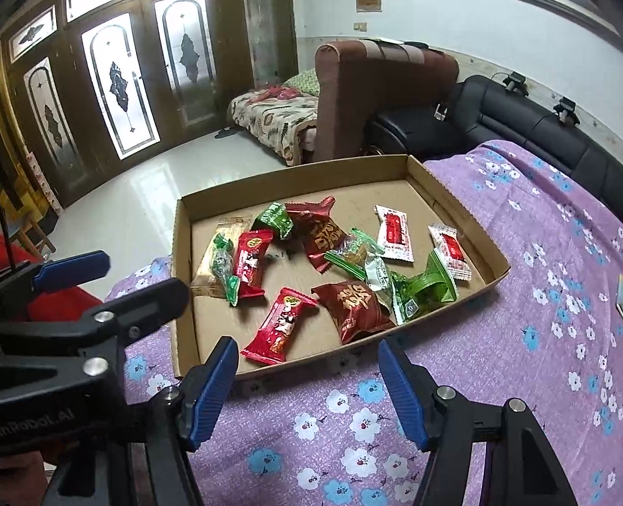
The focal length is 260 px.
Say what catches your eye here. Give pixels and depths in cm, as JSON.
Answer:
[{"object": "shallow cardboard tray", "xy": [184, 350], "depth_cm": 16.5}, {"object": "table", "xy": [524, 346], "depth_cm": 18.3}, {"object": "red bar packet", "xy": [280, 326], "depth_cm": 19.1}, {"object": "dark red pouch", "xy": [354, 309], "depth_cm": 18.2}]

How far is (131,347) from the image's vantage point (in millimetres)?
187

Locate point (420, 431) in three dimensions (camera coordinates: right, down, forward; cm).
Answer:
(3.3, 5.2, 5.9)

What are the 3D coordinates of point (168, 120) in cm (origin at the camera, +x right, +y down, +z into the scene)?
(-151.5, -145.4, 223.4)

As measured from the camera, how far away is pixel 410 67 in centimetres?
107.3

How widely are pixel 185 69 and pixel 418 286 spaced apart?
9.776 ft

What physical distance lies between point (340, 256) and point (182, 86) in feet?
9.58

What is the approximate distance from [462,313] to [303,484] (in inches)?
7.88

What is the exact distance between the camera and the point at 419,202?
1.025ft

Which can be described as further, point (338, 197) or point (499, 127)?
point (499, 127)

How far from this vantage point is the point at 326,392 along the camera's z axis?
6.89 inches

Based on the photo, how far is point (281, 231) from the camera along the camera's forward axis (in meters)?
0.24

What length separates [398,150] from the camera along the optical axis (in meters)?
1.14

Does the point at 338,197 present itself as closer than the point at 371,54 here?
Yes

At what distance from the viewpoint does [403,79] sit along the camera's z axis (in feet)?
3.69

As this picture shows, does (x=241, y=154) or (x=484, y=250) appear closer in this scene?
(x=484, y=250)

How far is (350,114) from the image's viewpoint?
117.6cm

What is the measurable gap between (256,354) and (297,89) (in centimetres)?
244.2
